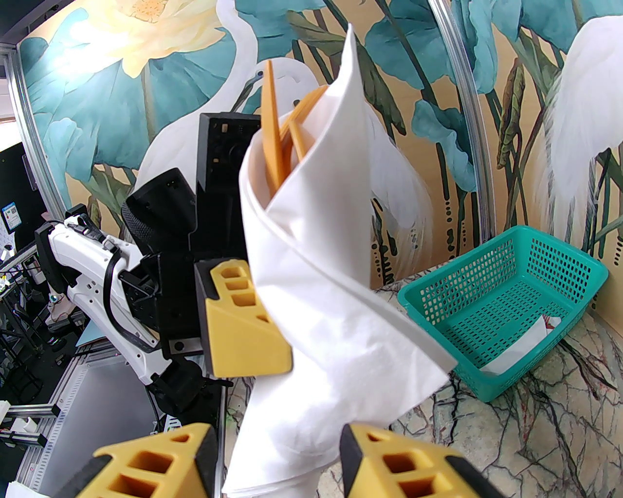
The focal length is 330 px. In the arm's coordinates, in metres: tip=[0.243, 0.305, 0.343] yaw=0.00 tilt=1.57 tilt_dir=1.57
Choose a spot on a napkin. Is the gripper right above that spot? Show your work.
Napkin: at (316, 292)
Spot straight below the gripper: (305, 444)
Error right in the image ≈ 0.017 m
Error up in the image ≈ 0.022 m
Image right, in the arm's axes = (cos(yaw), sin(yaw)) = (cos(0.00), sin(0.00)) = (1.000, 0.000)
Image up, in the arm's axes = (-sin(yaw), cos(yaw)) = (0.000, 1.000)
Move = error right * image right + error up * image up = 0.017 * (1.000, 0.000) + 0.022 * (0.000, 1.000) = (0.017, 0.022) m
New position = tip + move = (0.243, 0.305) + (0.017, 0.022) = (0.260, 0.327) m
Length of the move = sqrt(0.017^2 + 0.022^2) = 0.028 m
Lined up (within 0.02 m)? 0.028 >= 0.02, so no
